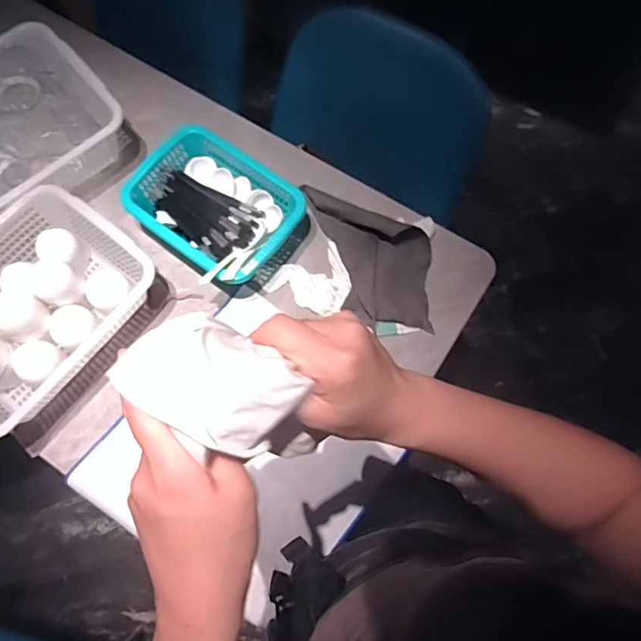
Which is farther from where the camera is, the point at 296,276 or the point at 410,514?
the point at 296,276

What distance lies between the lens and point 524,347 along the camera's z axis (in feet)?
5.33

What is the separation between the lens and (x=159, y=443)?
0.28m

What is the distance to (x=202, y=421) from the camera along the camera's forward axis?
25.9 cm

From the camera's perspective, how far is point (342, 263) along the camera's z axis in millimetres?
876

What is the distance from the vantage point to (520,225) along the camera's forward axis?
1.68m

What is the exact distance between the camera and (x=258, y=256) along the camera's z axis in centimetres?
80.8

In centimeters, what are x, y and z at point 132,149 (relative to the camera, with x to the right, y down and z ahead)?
(-36.9, -33.4, 98.9)

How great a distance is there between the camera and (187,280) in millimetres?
881

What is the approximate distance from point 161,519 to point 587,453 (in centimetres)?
29.0

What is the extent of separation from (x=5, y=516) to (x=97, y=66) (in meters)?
1.22

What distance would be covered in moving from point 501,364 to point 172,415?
4.795 feet

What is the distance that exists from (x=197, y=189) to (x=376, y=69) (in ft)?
1.60

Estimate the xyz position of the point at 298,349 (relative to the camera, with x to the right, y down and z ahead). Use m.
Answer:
(-0.013, 0.016, 0.282)

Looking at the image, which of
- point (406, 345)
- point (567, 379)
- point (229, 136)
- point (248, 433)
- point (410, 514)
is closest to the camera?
point (248, 433)

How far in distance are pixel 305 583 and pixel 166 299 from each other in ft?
1.81

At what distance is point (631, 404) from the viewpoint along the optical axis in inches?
64.26

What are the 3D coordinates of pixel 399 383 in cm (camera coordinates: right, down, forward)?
(4.9, 4.0, 31.9)

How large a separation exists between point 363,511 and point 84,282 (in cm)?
57.3

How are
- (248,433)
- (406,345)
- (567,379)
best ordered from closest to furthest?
1. (248,433)
2. (406,345)
3. (567,379)

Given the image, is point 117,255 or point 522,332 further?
point 522,332

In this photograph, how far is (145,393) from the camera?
0.28 meters

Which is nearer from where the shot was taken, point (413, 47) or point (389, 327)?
point (389, 327)
